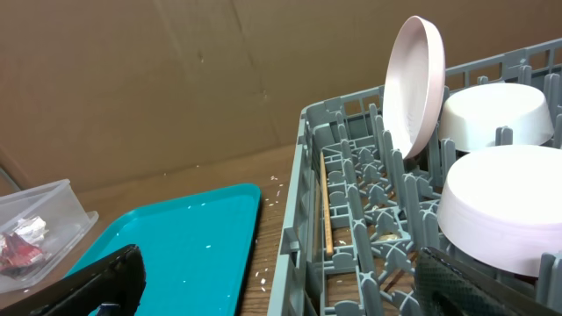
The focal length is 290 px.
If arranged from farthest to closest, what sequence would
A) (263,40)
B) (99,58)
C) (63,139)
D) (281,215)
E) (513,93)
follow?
(63,139), (99,58), (263,40), (281,215), (513,93)

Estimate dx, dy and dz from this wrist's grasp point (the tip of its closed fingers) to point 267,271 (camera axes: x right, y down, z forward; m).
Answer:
(-0.013, 0.100, 0.239)

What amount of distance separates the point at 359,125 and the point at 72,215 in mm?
573

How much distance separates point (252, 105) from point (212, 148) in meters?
0.153

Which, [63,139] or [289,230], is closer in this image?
[289,230]

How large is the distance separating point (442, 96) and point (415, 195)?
0.358ft

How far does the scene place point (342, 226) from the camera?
35.9 centimetres

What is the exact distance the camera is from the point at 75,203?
1.841 ft

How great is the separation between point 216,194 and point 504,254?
0.417 m

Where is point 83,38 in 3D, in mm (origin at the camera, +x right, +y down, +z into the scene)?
(-414, -253, 601)

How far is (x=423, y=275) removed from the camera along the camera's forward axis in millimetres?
90

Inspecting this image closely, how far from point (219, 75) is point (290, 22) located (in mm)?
178

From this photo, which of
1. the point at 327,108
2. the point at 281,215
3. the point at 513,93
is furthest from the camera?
the point at 327,108

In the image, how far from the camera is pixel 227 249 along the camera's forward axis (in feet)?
1.261

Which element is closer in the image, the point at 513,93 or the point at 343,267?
the point at 343,267

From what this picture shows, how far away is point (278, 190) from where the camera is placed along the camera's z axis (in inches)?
19.15

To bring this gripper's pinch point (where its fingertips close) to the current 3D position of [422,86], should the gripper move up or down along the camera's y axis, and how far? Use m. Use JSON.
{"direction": "up", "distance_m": 0.124}

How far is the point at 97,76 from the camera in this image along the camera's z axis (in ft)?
2.093

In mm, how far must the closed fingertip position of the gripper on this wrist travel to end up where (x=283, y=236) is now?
140

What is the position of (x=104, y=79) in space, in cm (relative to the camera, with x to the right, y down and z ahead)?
(-39.4, -17.5, 63.9)

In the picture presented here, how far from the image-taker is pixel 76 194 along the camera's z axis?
80.5 cm

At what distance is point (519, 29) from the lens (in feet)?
1.597

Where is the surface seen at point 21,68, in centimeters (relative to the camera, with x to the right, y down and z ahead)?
(-60.2, -20.8, 66.2)

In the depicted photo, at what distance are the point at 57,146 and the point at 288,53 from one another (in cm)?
66.9

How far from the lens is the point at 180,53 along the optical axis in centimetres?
58.4

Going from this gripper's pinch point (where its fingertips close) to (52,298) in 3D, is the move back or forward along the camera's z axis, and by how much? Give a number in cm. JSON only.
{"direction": "back", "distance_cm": 3.5}
